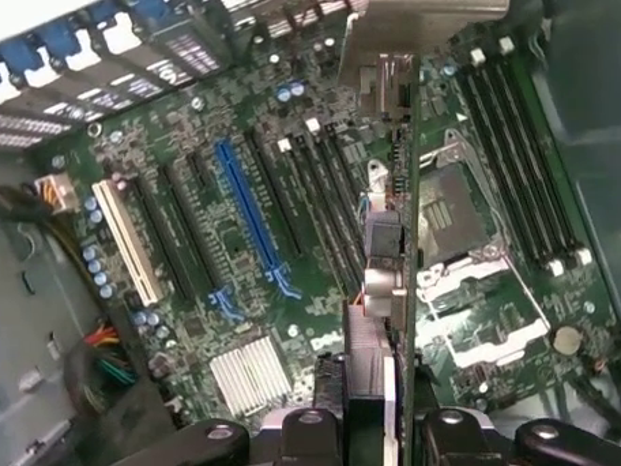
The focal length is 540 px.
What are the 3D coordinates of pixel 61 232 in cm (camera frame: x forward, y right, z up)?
(35.6, -16.0, 0.1)

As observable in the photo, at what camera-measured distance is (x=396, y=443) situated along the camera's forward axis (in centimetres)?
12.0

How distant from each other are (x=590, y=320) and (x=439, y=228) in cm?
12.5

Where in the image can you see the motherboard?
[266, 220]

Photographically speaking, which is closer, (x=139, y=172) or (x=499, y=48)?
(x=499, y=48)

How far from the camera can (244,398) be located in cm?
36.7

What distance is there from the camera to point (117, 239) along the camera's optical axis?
35.1cm

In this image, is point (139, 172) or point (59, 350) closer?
point (59, 350)

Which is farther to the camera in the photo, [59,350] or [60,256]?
[60,256]

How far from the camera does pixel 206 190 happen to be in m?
0.359

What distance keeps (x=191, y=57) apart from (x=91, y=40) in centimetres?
6.3

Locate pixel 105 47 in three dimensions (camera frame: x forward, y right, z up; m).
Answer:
(0.248, -0.094, 0.085)

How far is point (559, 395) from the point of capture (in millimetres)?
377

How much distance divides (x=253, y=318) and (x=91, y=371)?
0.102m

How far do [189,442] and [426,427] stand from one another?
45 millimetres

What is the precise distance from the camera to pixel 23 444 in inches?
10.35

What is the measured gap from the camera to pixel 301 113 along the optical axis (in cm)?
35.2

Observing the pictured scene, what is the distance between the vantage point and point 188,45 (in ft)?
0.906

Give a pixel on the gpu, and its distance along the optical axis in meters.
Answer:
[381,289], 0.141 meters
